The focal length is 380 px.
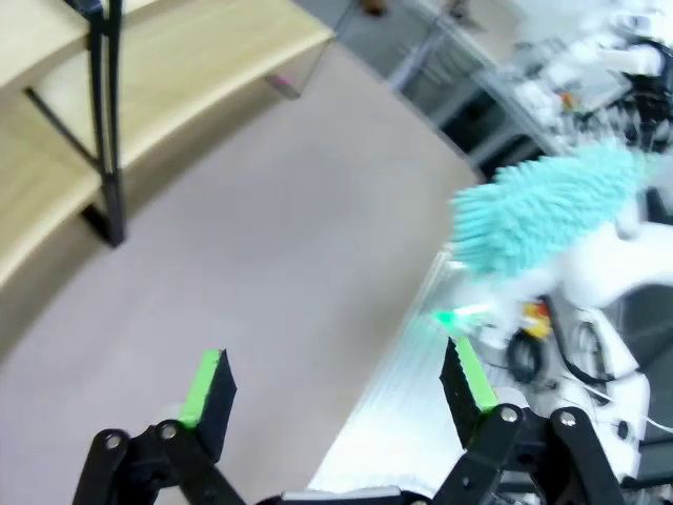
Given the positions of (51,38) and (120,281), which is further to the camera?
(120,281)

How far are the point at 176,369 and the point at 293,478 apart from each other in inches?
8.33

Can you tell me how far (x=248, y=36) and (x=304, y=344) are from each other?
0.466 meters

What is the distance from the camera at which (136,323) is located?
1.392ft

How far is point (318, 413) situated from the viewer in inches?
20.06

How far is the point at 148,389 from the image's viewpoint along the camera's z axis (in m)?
0.402

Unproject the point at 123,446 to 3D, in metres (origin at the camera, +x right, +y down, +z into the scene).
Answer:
(-0.058, 0.051, 0.083)

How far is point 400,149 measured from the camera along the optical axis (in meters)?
0.858

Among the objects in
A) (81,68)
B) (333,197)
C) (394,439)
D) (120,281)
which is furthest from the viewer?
(333,197)

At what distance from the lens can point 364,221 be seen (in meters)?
0.704

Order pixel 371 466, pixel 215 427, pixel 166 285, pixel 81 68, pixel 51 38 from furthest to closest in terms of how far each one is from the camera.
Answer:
pixel 371 466 > pixel 166 285 > pixel 81 68 > pixel 51 38 > pixel 215 427

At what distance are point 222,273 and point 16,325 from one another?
0.292 meters

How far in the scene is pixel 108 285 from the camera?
42.1cm

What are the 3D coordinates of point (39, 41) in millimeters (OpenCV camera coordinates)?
(-173, -126, 146)

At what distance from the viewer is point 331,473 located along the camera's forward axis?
1.571ft

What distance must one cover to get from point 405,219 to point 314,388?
0.400 meters

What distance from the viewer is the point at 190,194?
53.2 cm

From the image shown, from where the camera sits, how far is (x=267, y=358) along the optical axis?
505 millimetres

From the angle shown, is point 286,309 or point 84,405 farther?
point 286,309

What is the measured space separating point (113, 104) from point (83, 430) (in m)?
0.348

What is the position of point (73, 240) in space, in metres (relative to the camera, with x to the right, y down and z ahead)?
(-0.340, -0.023, 0.412)

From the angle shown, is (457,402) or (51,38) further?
(51,38)

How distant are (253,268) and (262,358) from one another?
0.130 m
